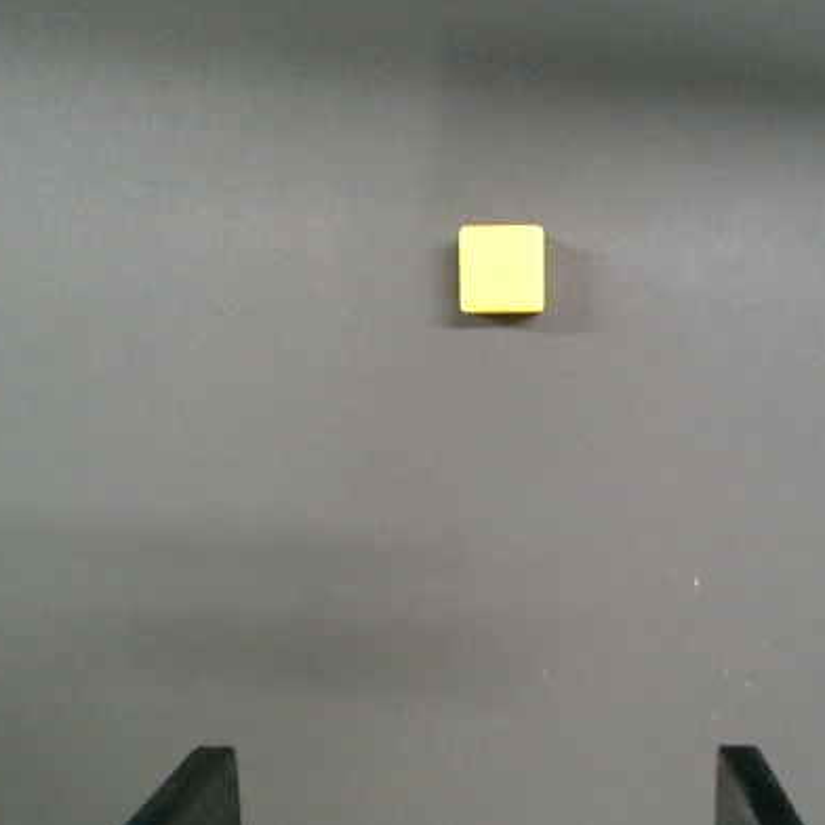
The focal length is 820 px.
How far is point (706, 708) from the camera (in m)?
0.585
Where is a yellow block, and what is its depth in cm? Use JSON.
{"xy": [501, 257], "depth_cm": 48.1}
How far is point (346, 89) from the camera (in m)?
0.511
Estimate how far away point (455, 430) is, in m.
0.550
